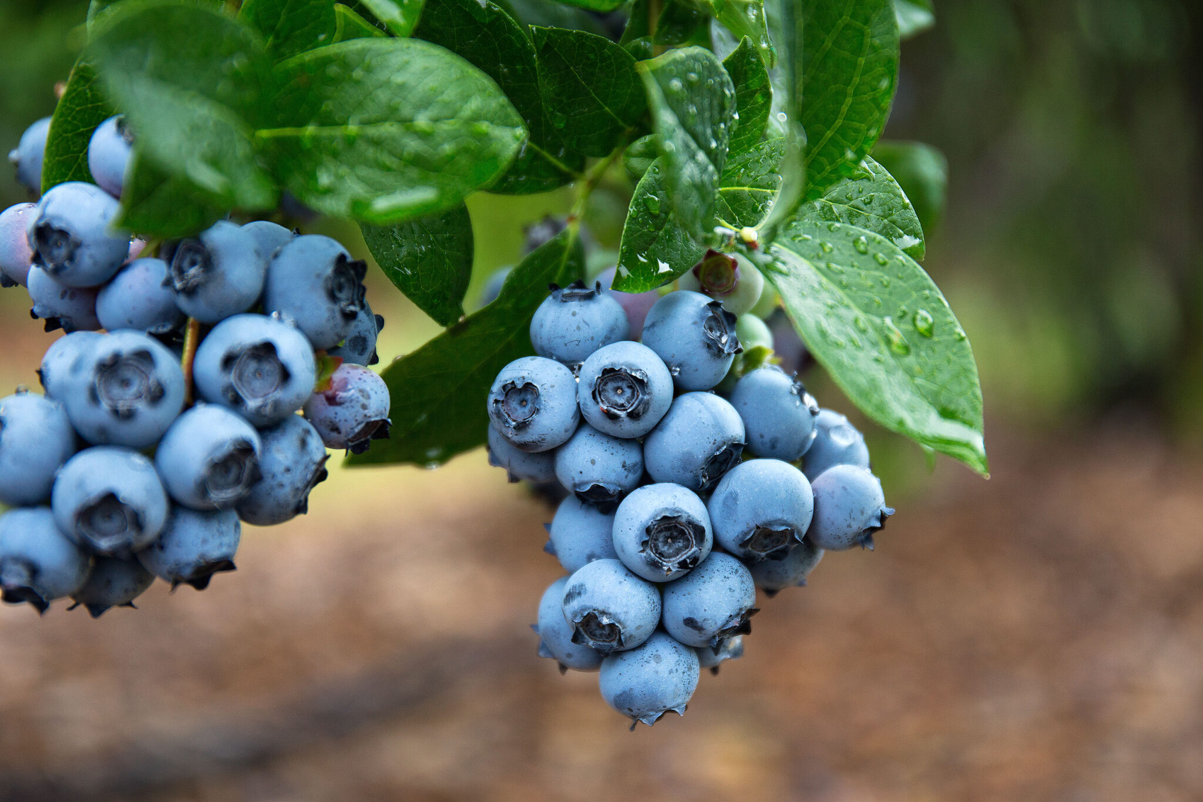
By my estimate, the blueberry at (255, 368) is 164 millimetres from the camera.
Depth-wise, of the blueberry cluster at (671, 476) and the point at (135, 53), the nearer is the point at (135, 53).
The green leaf at (390, 130) appears at a camera distance of 159 millimetres.
From the viewpoint of this photo, the point at (322, 20) is 167 millimetres away.
The Euclidean distance from the blueberry at (255, 368) to the green leaf at (390, 130) measures 36 millimetres.
The distance from the camera to the point at (863, 366) comes out to 168 millimetres.
The point at (288, 91) has a depth from the camera of 160 millimetres.
